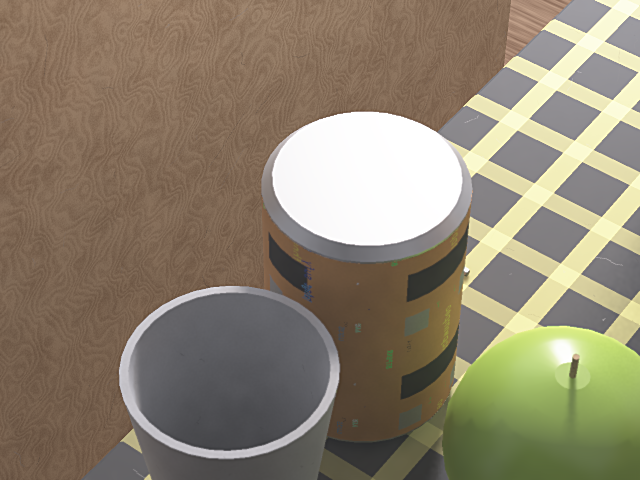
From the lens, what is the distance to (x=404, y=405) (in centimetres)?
62.6

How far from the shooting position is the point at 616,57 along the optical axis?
2.611ft

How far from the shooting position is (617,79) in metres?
0.785

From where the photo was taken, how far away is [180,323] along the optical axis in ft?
1.897

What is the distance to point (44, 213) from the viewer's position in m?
0.848

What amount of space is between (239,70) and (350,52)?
0.405 ft

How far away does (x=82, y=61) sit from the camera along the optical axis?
81.5 cm

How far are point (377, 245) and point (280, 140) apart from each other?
467 millimetres

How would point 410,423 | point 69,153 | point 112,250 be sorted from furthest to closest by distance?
1. point 112,250
2. point 69,153
3. point 410,423

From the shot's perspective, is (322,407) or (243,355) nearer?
(322,407)

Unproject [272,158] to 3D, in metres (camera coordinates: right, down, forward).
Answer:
(-0.017, -0.029, 0.594)

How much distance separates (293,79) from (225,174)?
7.2cm

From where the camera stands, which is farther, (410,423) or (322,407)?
(410,423)

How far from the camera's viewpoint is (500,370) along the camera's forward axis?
57.4 cm

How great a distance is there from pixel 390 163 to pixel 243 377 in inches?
3.68

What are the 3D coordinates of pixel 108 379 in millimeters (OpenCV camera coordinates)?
(-124, 82, 981)

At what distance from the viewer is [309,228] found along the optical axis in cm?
56.7
